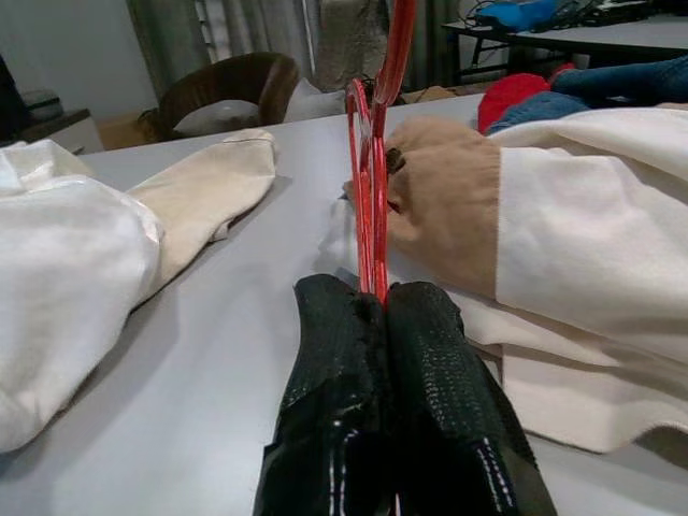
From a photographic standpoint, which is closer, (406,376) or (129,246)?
(406,376)

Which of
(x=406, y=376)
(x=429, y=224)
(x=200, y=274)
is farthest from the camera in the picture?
(x=200, y=274)

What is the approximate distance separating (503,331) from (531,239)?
4.1 centimetres

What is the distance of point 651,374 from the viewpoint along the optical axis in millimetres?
160

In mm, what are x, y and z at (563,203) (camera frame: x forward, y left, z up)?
(175, -88, 20)

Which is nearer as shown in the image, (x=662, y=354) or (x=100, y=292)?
(x=662, y=354)

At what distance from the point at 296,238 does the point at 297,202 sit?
0.224 feet

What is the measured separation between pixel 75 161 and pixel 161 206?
0.384ft

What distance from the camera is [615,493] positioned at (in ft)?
0.471

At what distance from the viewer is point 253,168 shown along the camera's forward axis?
42.3cm

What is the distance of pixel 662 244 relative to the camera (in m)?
0.158

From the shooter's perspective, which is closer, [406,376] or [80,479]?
[406,376]

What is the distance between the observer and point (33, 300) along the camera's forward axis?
0.191 metres

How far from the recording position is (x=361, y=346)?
0.224 ft

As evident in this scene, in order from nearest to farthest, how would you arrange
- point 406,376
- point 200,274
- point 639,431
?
point 406,376, point 639,431, point 200,274

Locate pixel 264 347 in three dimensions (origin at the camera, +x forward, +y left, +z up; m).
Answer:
(0.229, 0.042, -0.049)

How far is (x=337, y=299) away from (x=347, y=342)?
0.017m

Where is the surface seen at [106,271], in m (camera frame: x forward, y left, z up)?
(0.222, 0.121, -0.009)

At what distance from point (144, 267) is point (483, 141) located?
190mm

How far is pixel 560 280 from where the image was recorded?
16.6 cm

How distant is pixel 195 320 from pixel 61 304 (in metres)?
0.072

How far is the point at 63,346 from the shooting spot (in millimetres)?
197

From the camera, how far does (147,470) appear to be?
0.174 meters
